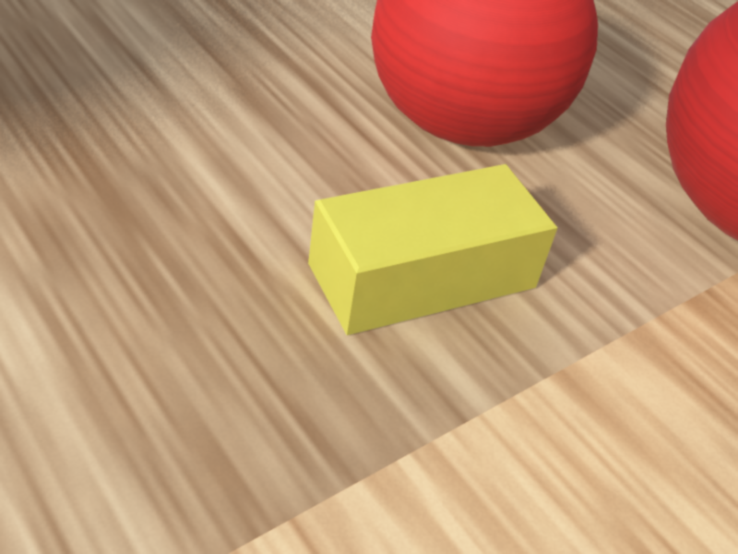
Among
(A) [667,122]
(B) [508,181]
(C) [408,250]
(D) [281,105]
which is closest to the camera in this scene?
(C) [408,250]

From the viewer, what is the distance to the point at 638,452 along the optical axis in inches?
8.11

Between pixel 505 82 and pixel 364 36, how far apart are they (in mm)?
92

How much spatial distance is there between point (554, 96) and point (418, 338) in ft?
0.268

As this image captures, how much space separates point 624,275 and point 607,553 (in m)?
0.088

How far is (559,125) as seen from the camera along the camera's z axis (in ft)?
0.975

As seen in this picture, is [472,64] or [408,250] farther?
[472,64]

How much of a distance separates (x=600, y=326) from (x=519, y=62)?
0.239 feet

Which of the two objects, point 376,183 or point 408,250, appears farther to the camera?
point 376,183

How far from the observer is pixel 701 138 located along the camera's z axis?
0.235 meters

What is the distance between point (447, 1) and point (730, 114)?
0.078 meters

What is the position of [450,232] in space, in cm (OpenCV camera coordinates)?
(2.0, -1.1, 21.8)

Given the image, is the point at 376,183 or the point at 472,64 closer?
the point at 472,64

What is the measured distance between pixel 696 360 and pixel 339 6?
185 mm

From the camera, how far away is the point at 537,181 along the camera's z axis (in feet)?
0.901

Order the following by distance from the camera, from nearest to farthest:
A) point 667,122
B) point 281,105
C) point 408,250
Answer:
1. point 408,250
2. point 667,122
3. point 281,105

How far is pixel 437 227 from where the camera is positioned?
0.219m

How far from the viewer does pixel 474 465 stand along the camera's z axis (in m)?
0.198

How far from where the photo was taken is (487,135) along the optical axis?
260mm

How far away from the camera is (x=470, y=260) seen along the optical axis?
0.220 meters

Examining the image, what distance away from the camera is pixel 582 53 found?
252 mm

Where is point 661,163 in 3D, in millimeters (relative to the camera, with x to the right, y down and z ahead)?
(93, -36, 289)

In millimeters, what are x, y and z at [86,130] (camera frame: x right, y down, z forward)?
(-83, -43, 265)
